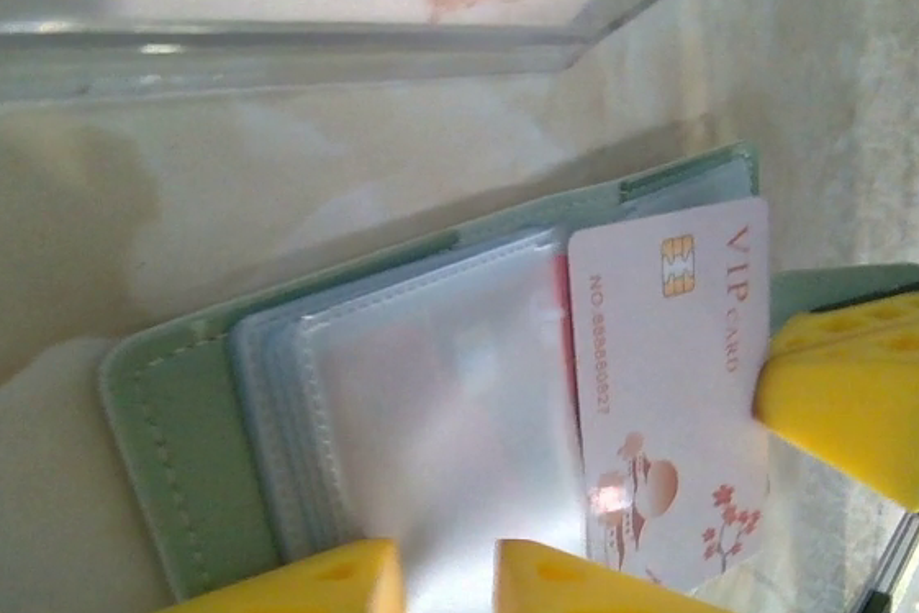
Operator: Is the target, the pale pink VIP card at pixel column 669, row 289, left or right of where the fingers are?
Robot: Compared with the jaws, the pale pink VIP card at pixel column 669, row 289 is off to the right.
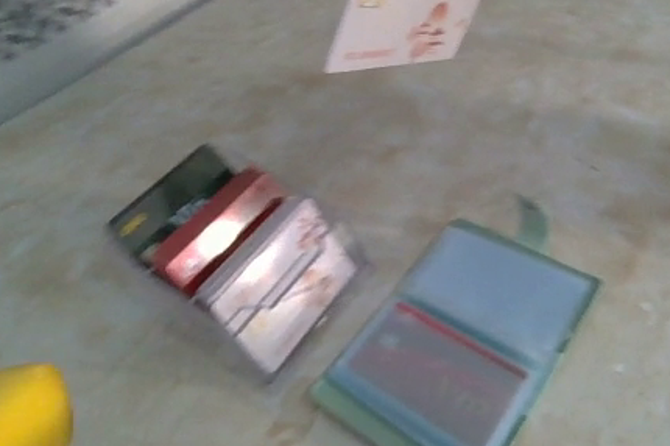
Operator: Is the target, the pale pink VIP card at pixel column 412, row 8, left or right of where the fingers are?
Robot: Compared with the jaws, the pale pink VIP card at pixel column 412, row 8 is off to the right.
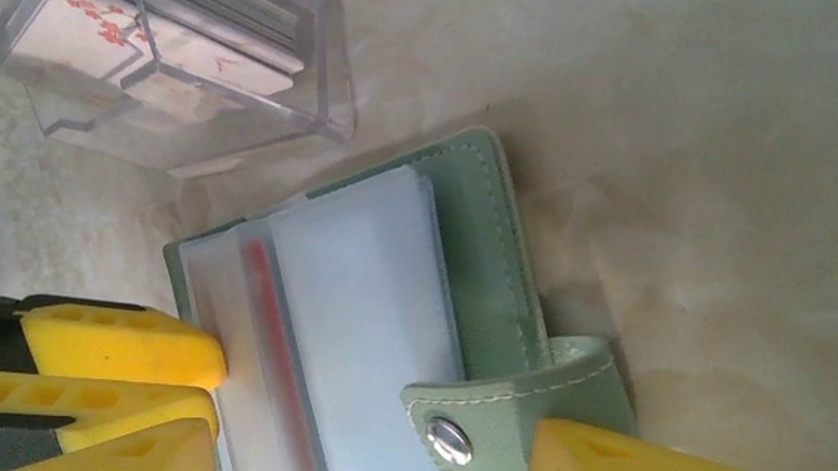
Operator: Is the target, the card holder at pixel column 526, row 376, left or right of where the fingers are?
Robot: Compared with the jaws, the card holder at pixel column 526, row 376 is off to the right.
